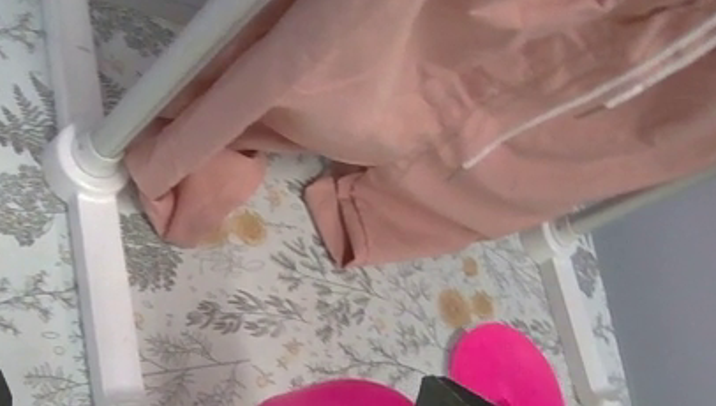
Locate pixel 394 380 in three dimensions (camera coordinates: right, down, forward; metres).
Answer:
(0.029, 0.149, 0.636)

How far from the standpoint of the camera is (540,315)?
31.38 inches

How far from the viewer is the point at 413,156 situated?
60.2cm

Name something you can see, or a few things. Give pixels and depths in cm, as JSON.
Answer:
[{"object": "white rail stand", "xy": [89, 242], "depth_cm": 48.5}]

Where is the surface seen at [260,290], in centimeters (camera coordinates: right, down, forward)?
(-7.7, 6.8, 58.4)

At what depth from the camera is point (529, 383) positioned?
0.36m

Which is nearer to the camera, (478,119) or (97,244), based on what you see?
(97,244)

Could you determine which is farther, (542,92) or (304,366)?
(304,366)

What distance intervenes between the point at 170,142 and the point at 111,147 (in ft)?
0.15

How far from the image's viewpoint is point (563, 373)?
0.79m

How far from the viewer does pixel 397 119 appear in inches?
20.71

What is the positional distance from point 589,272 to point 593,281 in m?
0.01

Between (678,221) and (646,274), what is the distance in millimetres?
68

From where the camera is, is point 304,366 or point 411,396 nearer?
point 304,366

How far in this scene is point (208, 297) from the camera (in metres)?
0.55

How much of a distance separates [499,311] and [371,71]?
1.355ft

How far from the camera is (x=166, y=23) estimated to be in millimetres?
633

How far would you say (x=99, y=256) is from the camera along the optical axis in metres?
0.48
